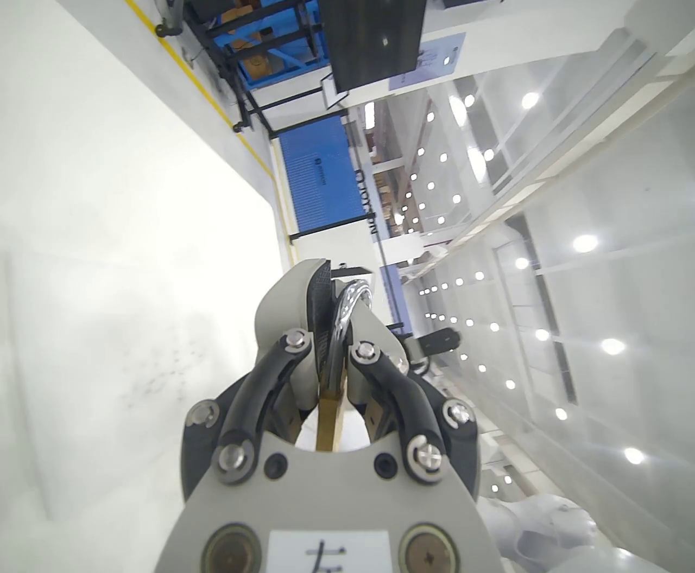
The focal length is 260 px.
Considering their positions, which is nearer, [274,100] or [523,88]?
[274,100]

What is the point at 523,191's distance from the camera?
6144 millimetres

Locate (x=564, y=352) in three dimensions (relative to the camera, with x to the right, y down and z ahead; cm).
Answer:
(587.8, 169.5, 642.7)

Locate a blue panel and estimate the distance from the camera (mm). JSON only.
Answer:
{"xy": [321, 173], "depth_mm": 3440}

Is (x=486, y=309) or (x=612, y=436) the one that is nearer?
(x=612, y=436)

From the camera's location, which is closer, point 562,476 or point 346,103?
point 346,103

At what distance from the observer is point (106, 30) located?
1089 millimetres

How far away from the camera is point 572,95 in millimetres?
4410

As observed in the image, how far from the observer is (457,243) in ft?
28.626

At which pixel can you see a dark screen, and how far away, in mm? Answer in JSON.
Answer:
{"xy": [376, 40], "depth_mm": 2029}

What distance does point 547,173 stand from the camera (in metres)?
5.465

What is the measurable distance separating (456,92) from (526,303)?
617.1 cm

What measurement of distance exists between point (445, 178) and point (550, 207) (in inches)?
132.54

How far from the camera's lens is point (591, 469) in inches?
235.23

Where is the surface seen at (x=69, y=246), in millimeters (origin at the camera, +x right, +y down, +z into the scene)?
(-234, -36, 213)

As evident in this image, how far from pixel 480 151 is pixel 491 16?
5.175 metres

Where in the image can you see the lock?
(329,405)

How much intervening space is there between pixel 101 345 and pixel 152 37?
2.198 metres

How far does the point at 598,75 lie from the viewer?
3879 millimetres

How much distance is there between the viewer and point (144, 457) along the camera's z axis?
0.804 feet
